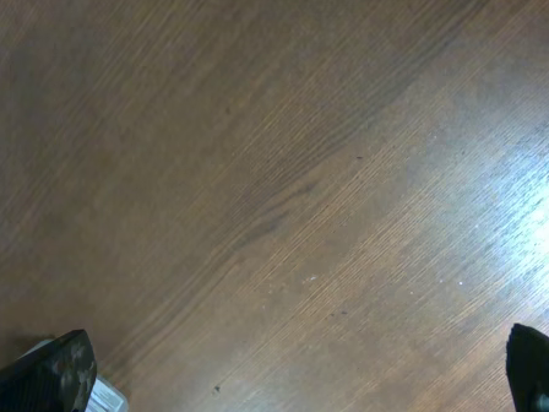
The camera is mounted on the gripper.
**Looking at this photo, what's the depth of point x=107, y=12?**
0.339 m

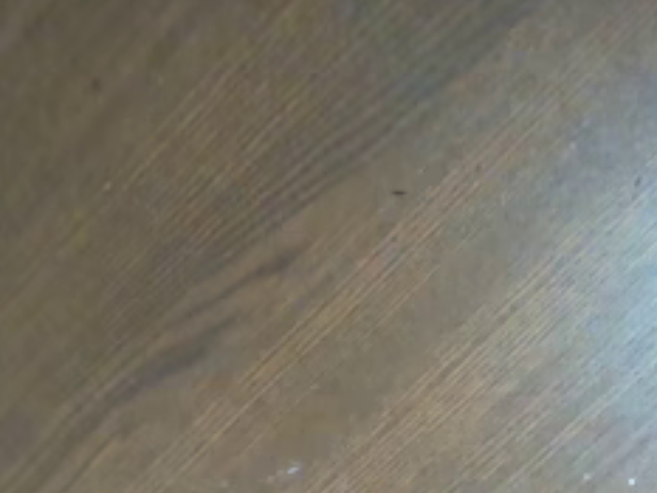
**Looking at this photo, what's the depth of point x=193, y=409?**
0.360 m

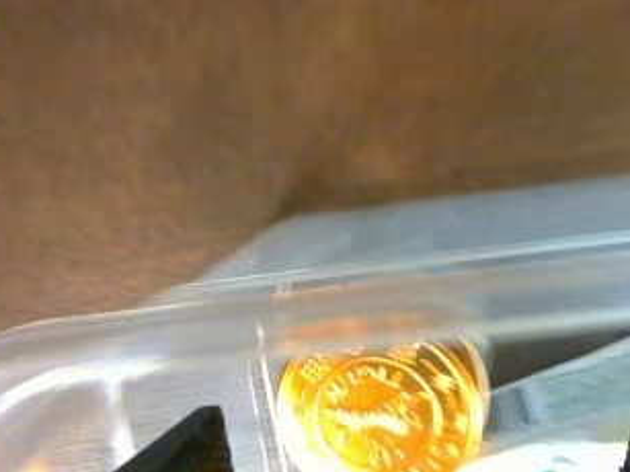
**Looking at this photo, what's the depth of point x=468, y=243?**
0.173 m

